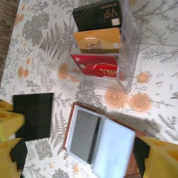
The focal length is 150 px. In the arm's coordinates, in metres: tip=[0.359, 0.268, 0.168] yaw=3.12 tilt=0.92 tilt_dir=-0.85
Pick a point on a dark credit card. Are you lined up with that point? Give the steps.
Dark credit card: at (84, 135)
Spot straight below the gripper: (151, 127)
Gap right in the picture ≈ -0.112 m
Gap up in the picture ≈ -0.015 m
Picture right, in the arm's axes = (cos(yaw), sin(yaw)) = (cos(3.12), sin(3.12)) = (-1.000, 0.022)
Picture up, in the arm's axes = (-sin(yaw), cos(yaw)) = (-0.022, -1.000)
Move = gap right × picture right + gap up × picture up = -0.112 × (-1.000, 0.022) + (-0.015) × (-0.022, -1.000) = (0.112, 0.013) m
New position = tip + move = (0.359, 0.268) + (0.112, 0.013) = (0.471, 0.281) m
Length of the move = √(0.112² + 0.013²) = 0.113 m
Lined up (within 0.02 m)? 0.113 ≥ 0.02, so no
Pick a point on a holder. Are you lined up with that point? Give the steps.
Holder: at (70, 122)
Spot straight below the gripper: (151, 127)
Gap right in the picture ≈ -0.153 m
Gap up in the picture ≈ 0.007 m
Picture right, in the arm's axes = (cos(yaw), sin(yaw)) = (cos(3.12), sin(3.12)) = (-1.000, 0.022)
Picture up, in the arm's axes = (-sin(yaw), cos(yaw)) = (-0.022, -1.000)
Move = gap right × picture right + gap up × picture up = -0.153 × (-1.000, 0.022) + 0.007 × (-0.022, -1.000) = (0.153, -0.010) m
New position = tip + move = (0.359, 0.268) + (0.153, -0.010) = (0.512, 0.258) m
Length of the move = √(0.153² + (-0.010)²) = 0.153 m
Lined up (within 0.02 m)? 0.153 ≥ 0.02, so no
